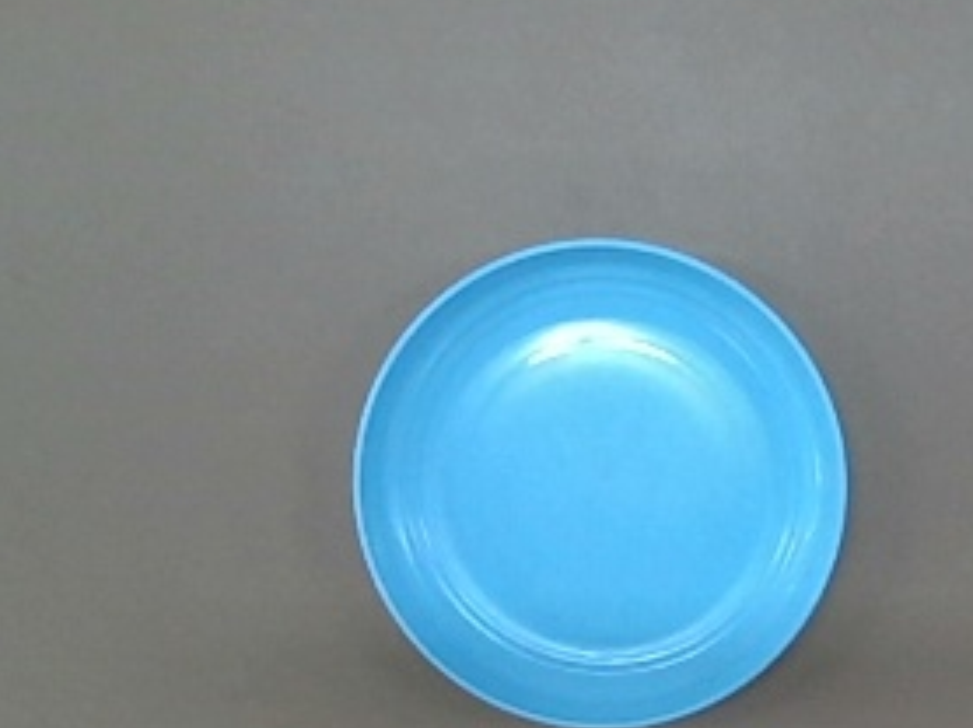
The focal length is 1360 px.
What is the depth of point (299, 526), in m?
0.571
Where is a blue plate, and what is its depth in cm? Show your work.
Pixel: (600, 484)
Opposite edges: (355, 484), (848, 484)
Span in the image = 848 - 355 = 493 px
Physical span: about 19.8 cm
Distance = focal length * physical span / span in the image = 1360 * 19.8 / 493 = 54.6 cm
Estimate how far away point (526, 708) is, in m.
0.552
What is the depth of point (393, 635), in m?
0.575
